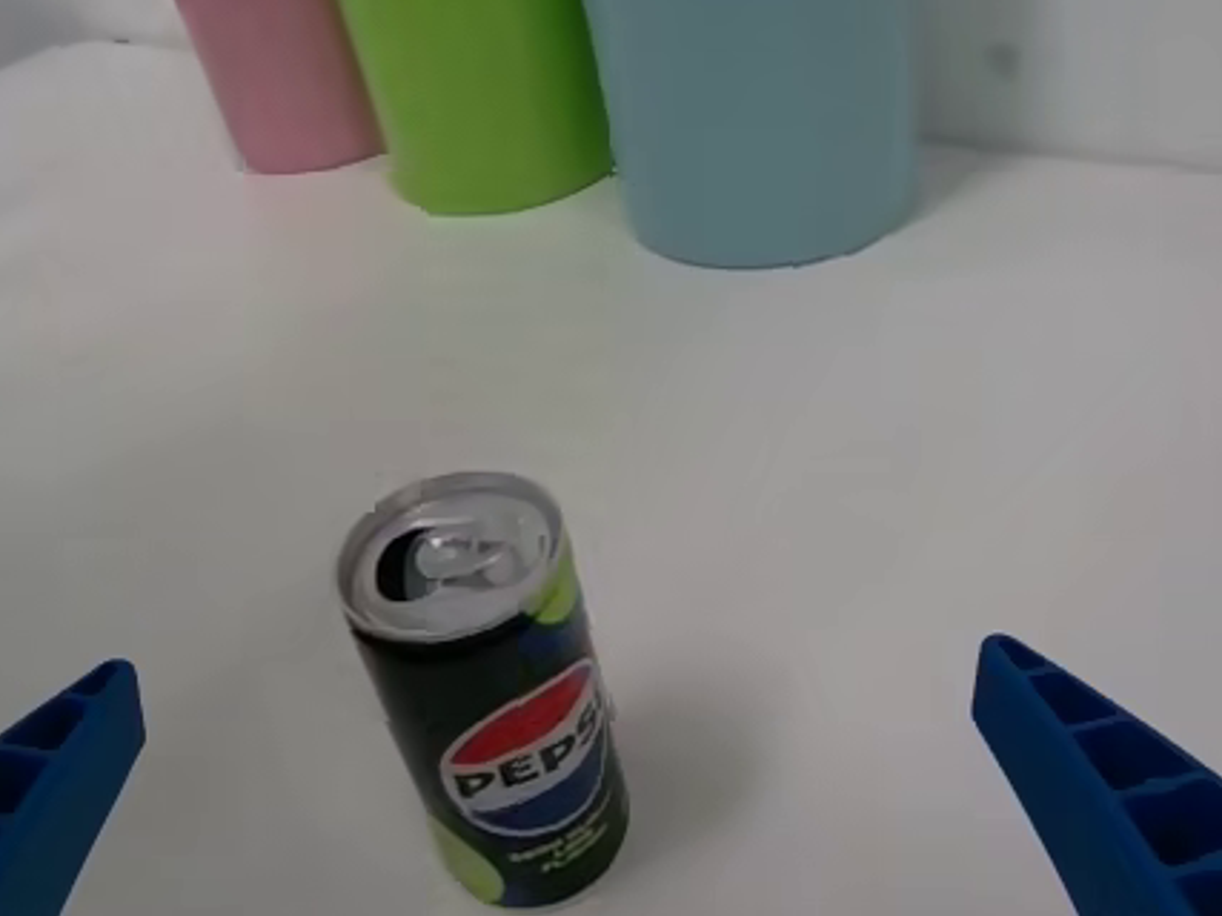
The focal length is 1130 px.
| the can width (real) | 48 mm |
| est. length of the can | 110 mm |
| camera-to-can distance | 227 mm |
